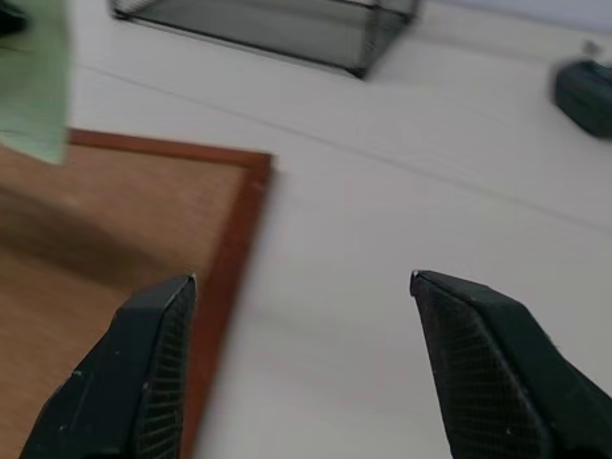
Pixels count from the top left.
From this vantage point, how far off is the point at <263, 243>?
The depth is 30.1 cm.

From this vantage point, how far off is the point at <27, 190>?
The depth is 30.7 cm.

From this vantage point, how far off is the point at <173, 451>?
The depth is 7.4 cm.

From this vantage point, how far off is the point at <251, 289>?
The depth is 27.1 cm.

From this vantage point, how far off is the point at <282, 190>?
The depth is 34.3 cm.

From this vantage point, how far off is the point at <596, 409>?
The depth is 6.4 cm.

